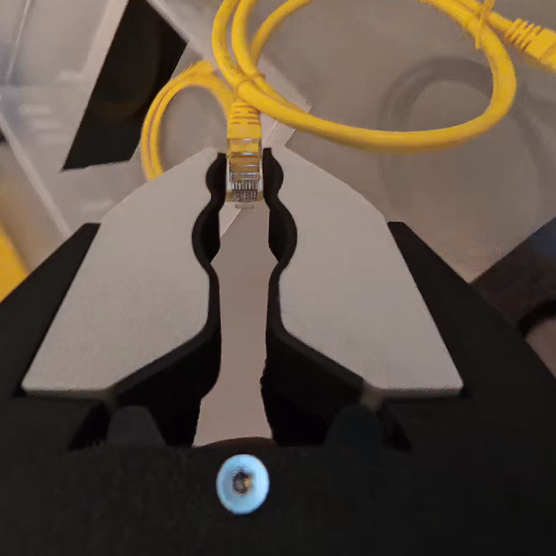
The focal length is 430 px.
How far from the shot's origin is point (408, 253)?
89 millimetres

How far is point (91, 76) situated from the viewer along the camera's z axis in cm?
43.4

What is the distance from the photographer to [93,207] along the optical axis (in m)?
0.398

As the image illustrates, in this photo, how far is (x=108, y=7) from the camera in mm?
389

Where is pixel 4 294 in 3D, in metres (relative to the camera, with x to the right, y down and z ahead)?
(-0.414, 0.016, 0.641)

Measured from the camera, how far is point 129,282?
0.262 feet

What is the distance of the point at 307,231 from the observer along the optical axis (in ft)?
0.303

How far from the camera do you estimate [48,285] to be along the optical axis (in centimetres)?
7.9

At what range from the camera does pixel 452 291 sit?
83 millimetres

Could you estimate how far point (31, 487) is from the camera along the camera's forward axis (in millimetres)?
53
